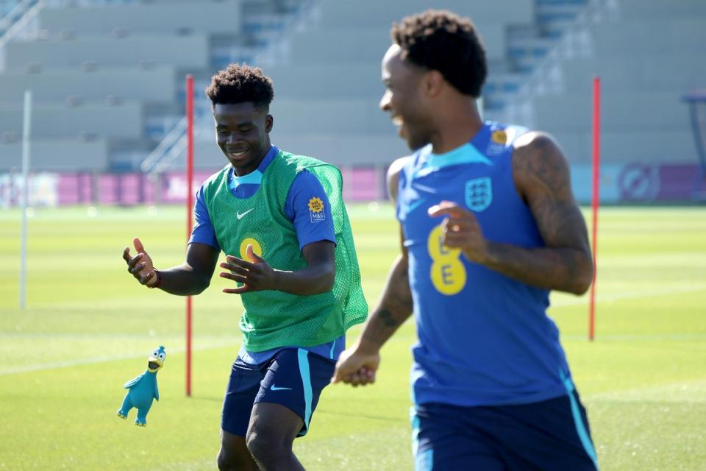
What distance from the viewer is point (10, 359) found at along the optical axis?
2375 cm

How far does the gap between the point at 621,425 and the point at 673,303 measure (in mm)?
16682

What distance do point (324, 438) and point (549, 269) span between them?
9.17m

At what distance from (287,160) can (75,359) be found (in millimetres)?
13248

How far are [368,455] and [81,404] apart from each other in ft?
14.3

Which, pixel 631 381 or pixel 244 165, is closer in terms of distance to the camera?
pixel 244 165

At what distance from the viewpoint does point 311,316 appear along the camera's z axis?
10.7 m

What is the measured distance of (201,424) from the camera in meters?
17.2

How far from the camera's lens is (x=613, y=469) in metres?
14.2

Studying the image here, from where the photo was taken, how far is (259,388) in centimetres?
1042

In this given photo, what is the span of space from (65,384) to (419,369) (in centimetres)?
1307

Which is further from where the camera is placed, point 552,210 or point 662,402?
point 662,402

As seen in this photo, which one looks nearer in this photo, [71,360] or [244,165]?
[244,165]

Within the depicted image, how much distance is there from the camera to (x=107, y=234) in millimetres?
70875

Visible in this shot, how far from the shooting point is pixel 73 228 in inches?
3078

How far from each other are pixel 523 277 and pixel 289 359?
10.7 ft

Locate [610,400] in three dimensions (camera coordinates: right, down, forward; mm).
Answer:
(1992, 1276, 18766)

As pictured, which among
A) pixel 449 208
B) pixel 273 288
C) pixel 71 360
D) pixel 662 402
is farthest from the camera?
pixel 71 360

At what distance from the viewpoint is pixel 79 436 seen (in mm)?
16500

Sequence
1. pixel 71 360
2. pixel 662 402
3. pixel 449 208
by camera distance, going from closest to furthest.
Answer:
1. pixel 449 208
2. pixel 662 402
3. pixel 71 360

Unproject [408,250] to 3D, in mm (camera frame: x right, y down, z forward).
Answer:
(183, 50, 7984)

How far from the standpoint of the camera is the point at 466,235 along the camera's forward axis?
23.0 ft

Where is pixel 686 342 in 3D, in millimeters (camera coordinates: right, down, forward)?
(3487, 1119, 25391)
